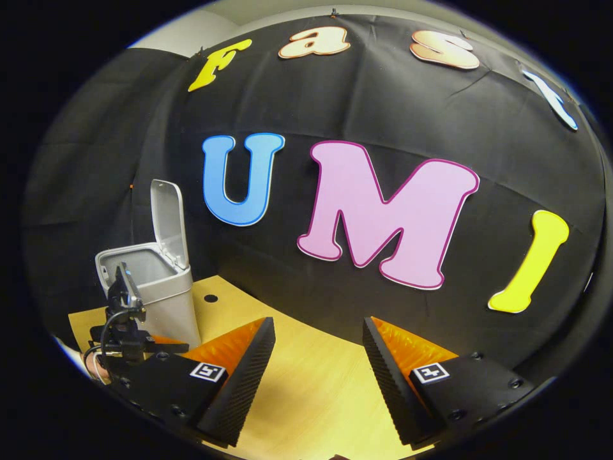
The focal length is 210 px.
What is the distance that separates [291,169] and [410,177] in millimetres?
295

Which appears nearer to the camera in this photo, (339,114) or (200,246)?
(339,114)

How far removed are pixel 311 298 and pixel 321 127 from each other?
0.551m

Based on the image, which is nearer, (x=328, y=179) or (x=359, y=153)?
(x=359, y=153)

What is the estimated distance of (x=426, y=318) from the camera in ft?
1.409

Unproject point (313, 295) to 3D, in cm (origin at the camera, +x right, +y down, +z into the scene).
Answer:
(1.9, 22.7, 59.8)

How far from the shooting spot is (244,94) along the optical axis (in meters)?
0.524

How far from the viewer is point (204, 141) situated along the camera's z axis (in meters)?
0.654

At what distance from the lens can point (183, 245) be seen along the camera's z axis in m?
0.388

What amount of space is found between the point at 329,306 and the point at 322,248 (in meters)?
0.223

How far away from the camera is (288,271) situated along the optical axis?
615 millimetres

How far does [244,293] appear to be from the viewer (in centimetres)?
82.5

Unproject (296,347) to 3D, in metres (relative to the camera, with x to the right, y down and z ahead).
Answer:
(-0.037, 0.425, 0.555)

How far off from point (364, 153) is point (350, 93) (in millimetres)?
191

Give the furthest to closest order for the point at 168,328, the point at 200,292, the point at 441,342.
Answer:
the point at 200,292, the point at 441,342, the point at 168,328

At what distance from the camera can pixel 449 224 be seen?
0.353m

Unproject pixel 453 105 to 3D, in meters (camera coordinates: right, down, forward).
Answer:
(0.317, -0.320, 0.283)

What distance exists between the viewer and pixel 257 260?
671 millimetres

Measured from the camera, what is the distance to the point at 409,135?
0.354m

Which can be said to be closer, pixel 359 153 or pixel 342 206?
pixel 359 153

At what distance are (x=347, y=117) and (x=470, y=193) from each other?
0.338 metres

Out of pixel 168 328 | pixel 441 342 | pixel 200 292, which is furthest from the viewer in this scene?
pixel 200 292

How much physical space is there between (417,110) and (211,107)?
72.0 cm
